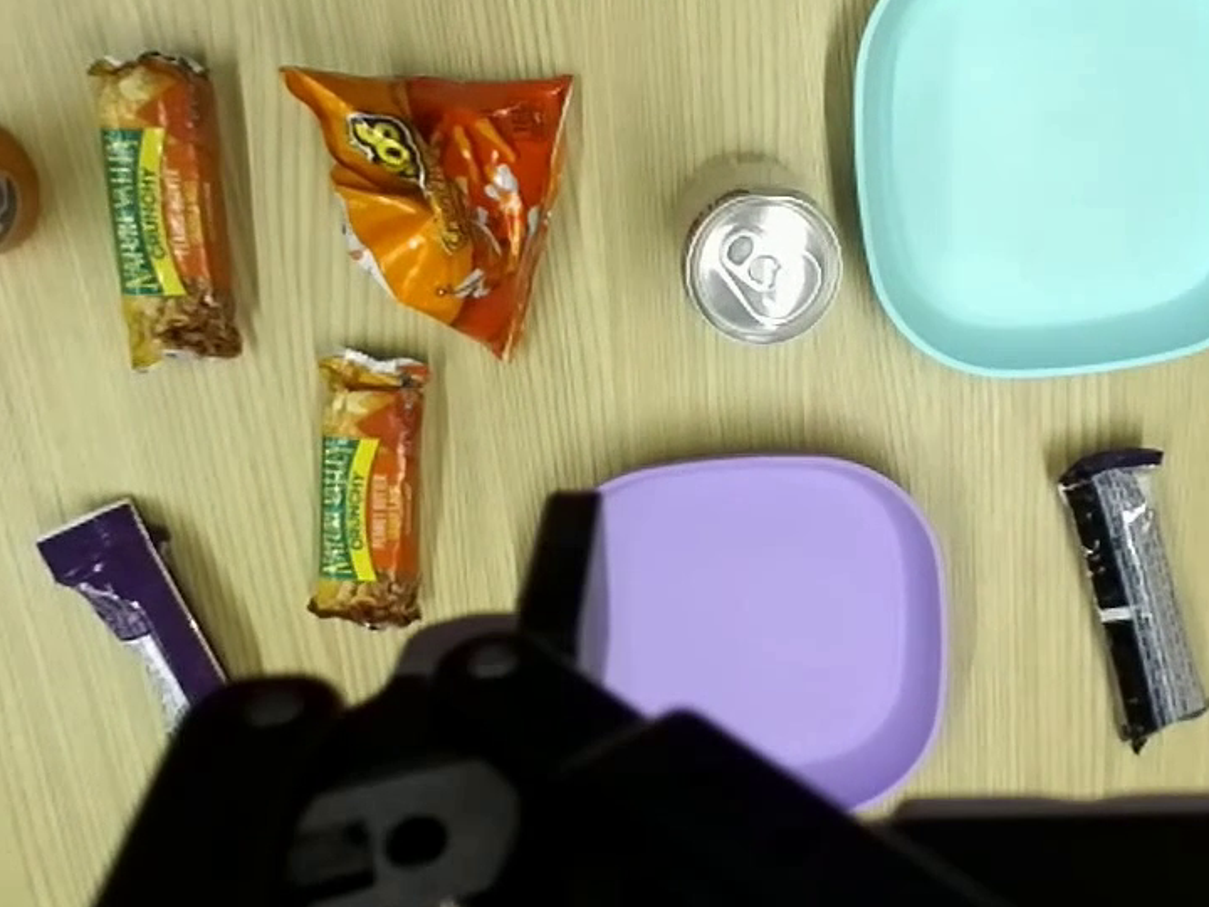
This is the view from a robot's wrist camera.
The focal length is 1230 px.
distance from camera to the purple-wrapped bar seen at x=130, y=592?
0.531m.
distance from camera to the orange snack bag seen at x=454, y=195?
0.458m.
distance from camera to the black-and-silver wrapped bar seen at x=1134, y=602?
0.571m.
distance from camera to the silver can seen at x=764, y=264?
0.422m.
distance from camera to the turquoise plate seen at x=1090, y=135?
0.519m.
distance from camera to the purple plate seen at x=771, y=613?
0.577m.
